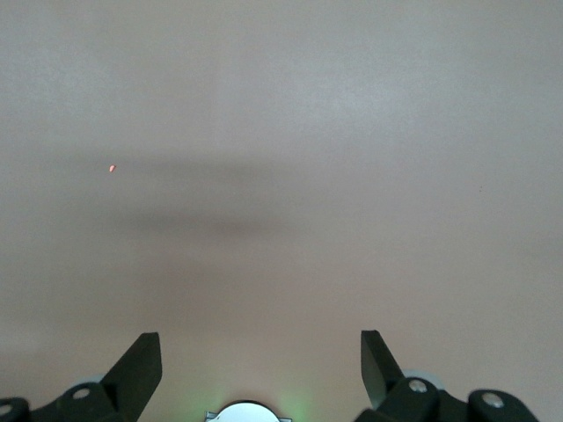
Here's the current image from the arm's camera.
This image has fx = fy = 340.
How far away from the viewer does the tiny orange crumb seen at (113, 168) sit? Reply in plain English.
As far as I can tell, the tiny orange crumb seen at (113, 168) is 592 mm from the camera.
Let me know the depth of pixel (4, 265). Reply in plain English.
From the lens, pixel (4, 265) is about 640 mm away.
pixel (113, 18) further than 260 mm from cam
Yes.
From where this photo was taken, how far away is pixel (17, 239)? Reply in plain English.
The camera's distance to pixel (17, 239) comes out to 627 mm.
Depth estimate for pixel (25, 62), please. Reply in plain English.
Seen from the camera, pixel (25, 62) lies at a depth of 554 mm.
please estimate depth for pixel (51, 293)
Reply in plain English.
The range from the camera to pixel (51, 293) is 652 mm.
